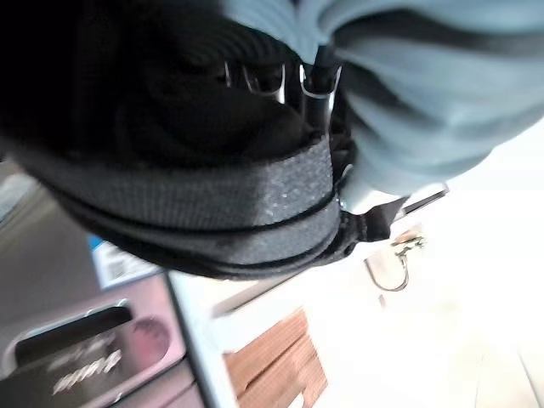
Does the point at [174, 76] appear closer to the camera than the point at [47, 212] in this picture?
yes
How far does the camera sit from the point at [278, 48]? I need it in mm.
72 mm
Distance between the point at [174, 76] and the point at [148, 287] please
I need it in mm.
313 mm
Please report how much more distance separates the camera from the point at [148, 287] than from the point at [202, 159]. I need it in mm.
262 mm
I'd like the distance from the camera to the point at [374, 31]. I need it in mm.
51 mm
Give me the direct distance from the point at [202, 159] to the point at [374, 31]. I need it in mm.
45 mm
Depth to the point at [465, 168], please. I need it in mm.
72 mm
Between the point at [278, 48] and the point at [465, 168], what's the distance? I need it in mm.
61 mm
